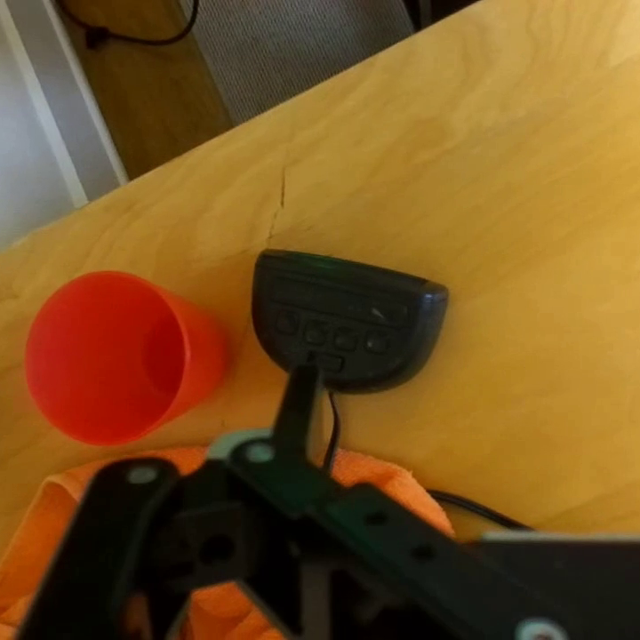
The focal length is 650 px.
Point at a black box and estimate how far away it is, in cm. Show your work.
Pixel: (351, 312)
Edge pixels: (251, 306), (435, 346)
Size in pixels = sqrt((435 - 251)^2 + (346 - 306)^2) = 188 px
Real size ≈ 9.3 cm
Distance = focal length * real size / size in pixels = 650 * 9.3 / 188 = 32.2 cm
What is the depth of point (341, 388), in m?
0.326
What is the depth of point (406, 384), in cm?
35.2
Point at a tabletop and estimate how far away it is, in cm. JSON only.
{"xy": [556, 268], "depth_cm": 34.5}
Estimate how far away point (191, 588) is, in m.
0.114
